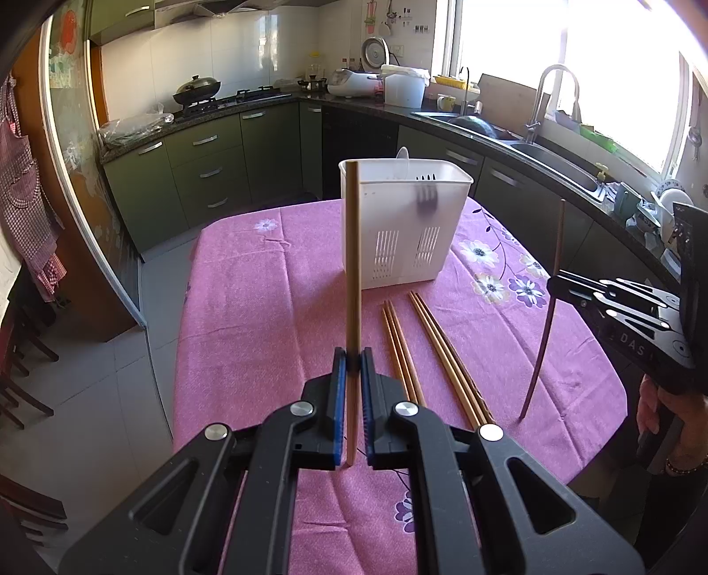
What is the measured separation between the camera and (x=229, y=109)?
120.9 centimetres

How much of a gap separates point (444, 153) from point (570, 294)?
2.883 feet

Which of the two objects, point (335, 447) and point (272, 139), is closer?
point (335, 447)

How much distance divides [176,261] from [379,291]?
159.6 centimetres

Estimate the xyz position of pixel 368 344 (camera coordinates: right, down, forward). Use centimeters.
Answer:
(2.0, 6.2, 30.6)

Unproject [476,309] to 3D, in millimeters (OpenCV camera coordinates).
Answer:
(171, 27, 345)

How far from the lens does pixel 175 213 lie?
1421 millimetres

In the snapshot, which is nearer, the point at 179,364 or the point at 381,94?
the point at 179,364

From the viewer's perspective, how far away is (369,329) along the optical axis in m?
0.322

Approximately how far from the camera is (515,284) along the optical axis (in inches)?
15.06

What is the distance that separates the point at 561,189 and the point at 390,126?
2.413 feet

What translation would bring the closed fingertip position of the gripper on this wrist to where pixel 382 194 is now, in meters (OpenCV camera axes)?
(0.031, -0.129, 0.126)

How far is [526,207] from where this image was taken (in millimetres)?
689

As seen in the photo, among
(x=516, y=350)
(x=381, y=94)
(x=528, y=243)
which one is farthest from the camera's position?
(x=381, y=94)

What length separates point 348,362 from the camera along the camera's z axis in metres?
0.118

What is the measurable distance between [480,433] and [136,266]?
189.9cm

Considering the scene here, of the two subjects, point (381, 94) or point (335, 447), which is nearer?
point (335, 447)

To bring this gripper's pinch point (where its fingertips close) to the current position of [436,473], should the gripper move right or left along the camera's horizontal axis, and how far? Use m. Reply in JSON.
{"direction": "right", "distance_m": 0.021}

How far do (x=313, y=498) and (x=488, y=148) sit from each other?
943 millimetres

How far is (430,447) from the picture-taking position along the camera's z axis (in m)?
0.062

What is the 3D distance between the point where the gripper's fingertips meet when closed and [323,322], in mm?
199

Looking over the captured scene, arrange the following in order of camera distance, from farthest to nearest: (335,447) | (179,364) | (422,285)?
(422,285) > (179,364) > (335,447)

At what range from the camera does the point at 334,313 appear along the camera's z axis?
1.102ft

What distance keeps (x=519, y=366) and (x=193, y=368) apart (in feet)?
1.293

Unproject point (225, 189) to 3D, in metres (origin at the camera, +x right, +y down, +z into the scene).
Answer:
(-0.825, -0.654, 1.557)

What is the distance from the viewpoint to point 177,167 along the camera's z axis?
1.245 metres

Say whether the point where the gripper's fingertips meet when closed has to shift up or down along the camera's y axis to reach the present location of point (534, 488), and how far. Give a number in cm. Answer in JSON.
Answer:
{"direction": "down", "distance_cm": 1.6}
